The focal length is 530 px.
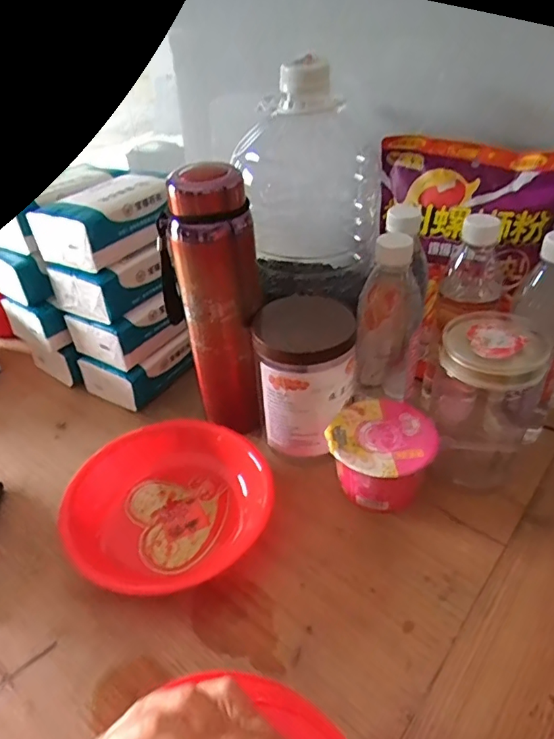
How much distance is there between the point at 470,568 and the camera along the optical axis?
0.456m

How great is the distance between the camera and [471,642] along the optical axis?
412mm

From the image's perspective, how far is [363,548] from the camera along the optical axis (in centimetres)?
47.3

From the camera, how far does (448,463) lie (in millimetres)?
540

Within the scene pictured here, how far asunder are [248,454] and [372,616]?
0.186m

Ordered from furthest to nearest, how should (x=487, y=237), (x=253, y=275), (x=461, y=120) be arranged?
1. (x=461, y=120)
2. (x=253, y=275)
3. (x=487, y=237)

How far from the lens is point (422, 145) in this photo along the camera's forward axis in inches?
21.67

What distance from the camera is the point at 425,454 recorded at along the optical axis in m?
0.468

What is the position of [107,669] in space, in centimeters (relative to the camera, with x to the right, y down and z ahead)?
(-13.1, 23.2, 41.1)

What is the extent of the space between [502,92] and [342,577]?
19.32 inches

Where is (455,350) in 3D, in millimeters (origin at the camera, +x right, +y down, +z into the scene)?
(152, -16, 451)

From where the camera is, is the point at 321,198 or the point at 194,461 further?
the point at 321,198

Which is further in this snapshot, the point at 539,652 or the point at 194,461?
the point at 194,461

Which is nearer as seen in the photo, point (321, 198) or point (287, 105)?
point (287, 105)

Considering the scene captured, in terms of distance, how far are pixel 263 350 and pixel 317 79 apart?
0.292 metres

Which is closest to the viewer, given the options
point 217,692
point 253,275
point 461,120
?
point 217,692

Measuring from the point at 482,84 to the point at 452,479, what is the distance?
1.367 ft

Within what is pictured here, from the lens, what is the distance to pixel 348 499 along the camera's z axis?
511 mm

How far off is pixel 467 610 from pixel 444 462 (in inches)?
5.86

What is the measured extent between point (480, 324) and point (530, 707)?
29.5cm

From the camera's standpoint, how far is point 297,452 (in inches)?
21.43

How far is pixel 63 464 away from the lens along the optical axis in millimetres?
574

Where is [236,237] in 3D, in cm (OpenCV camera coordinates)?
(-3.7, -11.9, 48.0)
